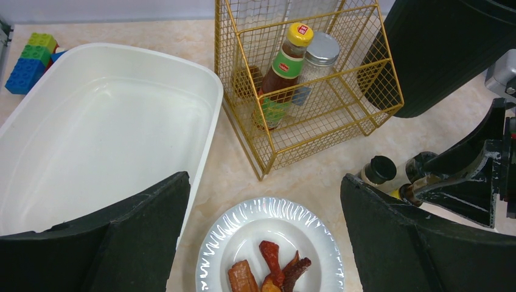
The gripper must shift which way to line up with the white tub located at (103,121), left or right?
A. right
B. left
B
Given the gripper's current pointing direction, how far ahead of the fingertips is the white tub located at (103,121)?
A. 49 cm
B. 6 cm
C. 25 cm
D. 13 cm
C
